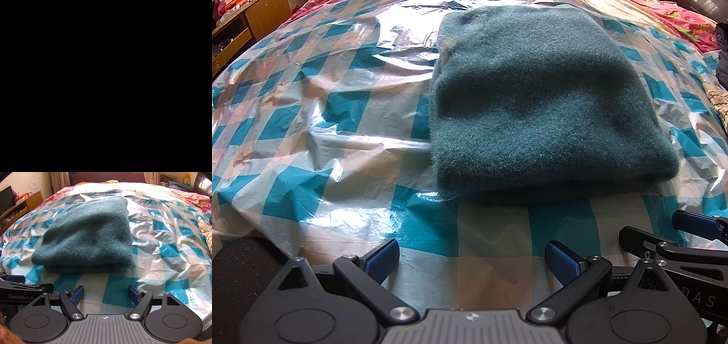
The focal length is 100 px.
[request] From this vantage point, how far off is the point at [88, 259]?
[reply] 16.8 cm.
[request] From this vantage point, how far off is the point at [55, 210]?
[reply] 40.6 cm.
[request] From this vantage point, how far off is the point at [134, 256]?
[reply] 20.6 cm.
